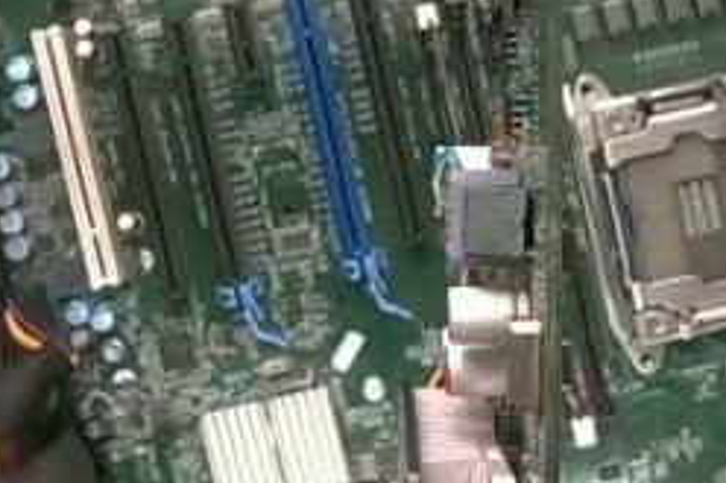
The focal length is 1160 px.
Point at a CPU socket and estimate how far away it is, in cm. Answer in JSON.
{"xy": [701, 247], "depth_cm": 38.9}
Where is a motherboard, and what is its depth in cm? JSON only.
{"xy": [238, 115], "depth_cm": 38.5}
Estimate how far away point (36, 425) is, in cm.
33.6
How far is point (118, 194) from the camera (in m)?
0.384
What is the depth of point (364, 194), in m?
0.386
